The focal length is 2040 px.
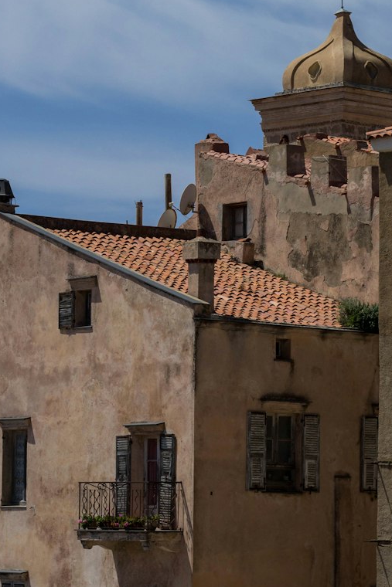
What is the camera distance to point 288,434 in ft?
120

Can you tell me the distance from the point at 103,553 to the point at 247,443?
330cm

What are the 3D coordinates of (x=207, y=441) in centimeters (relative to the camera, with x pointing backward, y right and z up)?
(-3503, 20, -252)

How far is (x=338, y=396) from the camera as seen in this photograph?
37283 millimetres

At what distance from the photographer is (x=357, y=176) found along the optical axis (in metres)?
39.2

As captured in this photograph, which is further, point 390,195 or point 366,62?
point 366,62

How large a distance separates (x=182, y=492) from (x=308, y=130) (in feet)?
63.2

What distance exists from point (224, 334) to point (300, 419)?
2.40 meters

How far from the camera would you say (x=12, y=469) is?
128 feet

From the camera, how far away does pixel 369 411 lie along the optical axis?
124 feet

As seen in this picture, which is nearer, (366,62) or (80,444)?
(80,444)

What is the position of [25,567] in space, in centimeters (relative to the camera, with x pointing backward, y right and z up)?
(-3828, -315, -508)

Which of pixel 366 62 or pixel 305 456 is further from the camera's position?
pixel 366 62

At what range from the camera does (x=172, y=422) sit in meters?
35.3

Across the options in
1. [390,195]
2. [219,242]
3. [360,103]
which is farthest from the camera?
[360,103]

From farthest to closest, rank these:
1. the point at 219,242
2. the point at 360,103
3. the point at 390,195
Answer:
the point at 360,103, the point at 219,242, the point at 390,195

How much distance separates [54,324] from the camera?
38188 millimetres

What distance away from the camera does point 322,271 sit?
131 ft

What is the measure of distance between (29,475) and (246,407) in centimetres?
501

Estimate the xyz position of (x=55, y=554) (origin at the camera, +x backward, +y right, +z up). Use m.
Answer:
(-37.59, -2.56, -4.77)

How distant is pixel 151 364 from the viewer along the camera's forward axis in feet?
118

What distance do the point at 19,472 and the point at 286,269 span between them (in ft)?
22.3

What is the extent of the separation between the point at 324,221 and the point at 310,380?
14.7 ft
